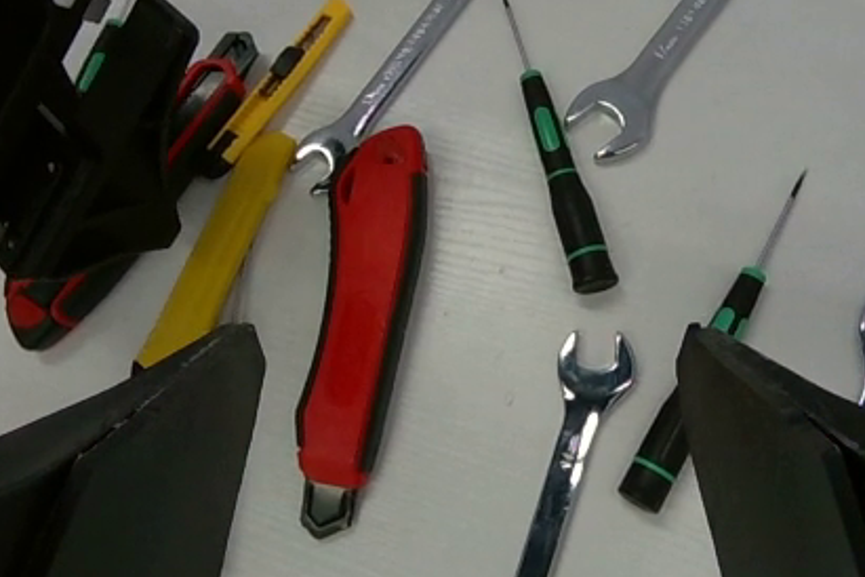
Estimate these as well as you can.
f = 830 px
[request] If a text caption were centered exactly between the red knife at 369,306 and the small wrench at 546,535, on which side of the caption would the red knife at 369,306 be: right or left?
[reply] left
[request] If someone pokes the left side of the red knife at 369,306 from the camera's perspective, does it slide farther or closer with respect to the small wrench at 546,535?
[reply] closer
